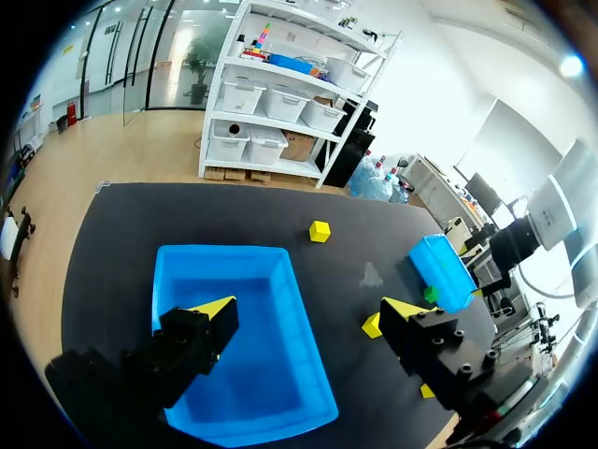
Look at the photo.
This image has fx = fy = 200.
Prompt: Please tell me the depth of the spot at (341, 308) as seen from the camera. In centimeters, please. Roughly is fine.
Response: roughly 31 cm

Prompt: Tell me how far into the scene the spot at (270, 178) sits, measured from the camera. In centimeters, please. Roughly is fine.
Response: roughly 169 cm

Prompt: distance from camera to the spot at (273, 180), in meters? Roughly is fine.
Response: roughly 1.70 m

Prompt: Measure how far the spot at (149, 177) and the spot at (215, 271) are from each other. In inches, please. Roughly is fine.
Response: roughly 60 in

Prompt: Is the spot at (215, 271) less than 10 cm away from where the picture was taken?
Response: no

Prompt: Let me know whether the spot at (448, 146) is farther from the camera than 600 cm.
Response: no

